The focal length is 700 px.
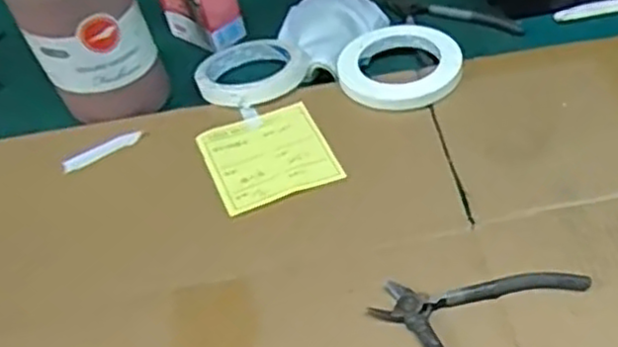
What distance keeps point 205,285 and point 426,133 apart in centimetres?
21.6

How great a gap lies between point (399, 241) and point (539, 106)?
0.187 metres

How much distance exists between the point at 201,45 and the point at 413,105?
0.228 meters

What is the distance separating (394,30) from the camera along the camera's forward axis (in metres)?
0.701

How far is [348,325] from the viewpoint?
1.564 ft

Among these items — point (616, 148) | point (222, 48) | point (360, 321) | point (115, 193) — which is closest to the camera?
point (360, 321)

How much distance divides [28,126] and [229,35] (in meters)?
0.193

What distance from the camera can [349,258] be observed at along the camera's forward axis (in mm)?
516

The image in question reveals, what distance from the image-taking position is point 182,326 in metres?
0.508

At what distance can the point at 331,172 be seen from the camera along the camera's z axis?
0.584 metres

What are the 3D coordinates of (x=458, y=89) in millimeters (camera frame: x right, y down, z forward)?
(134, -76, 629)

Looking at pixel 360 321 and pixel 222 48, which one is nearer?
pixel 360 321

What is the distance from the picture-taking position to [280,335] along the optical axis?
0.480m

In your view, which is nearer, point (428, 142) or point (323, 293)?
point (323, 293)

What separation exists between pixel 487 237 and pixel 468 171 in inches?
2.60

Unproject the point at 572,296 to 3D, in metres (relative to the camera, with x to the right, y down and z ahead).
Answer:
(0.181, 0.084, 0.459)

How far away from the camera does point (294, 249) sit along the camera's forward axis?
535 mm

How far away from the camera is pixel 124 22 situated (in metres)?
0.640

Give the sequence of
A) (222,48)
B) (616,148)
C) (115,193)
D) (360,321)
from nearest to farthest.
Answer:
(360,321) < (616,148) < (115,193) < (222,48)

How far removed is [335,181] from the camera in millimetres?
578

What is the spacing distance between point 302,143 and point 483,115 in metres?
0.154

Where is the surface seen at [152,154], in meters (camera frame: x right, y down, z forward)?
(-0.120, -0.012, 0.625)

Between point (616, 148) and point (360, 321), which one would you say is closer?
point (360, 321)
